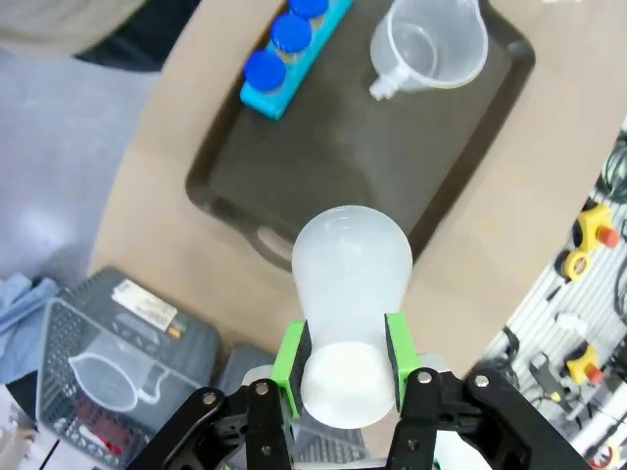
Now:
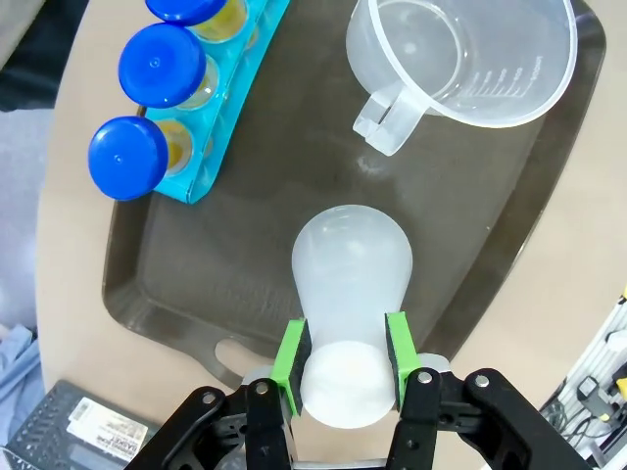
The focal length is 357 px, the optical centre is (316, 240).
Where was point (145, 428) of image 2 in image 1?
[175, 309]
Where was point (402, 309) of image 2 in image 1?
hidden
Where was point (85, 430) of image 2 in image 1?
[128, 300]
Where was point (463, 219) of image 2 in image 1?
[431, 162]
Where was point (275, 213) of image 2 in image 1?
[315, 140]
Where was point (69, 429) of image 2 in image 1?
[114, 297]
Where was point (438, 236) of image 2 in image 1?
[414, 170]
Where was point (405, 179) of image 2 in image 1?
[396, 130]
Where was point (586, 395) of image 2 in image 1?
[537, 368]
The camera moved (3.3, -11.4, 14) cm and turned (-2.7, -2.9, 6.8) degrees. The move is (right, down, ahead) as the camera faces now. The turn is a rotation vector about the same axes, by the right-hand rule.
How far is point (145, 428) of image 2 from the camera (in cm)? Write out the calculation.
In image 1: (175, 309)
Lens distortion: too large to triangulate
Depth ≈ 32.5 cm
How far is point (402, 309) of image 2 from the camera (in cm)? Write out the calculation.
In image 1: hidden, so can't triangulate
Depth ≈ 28.4 cm
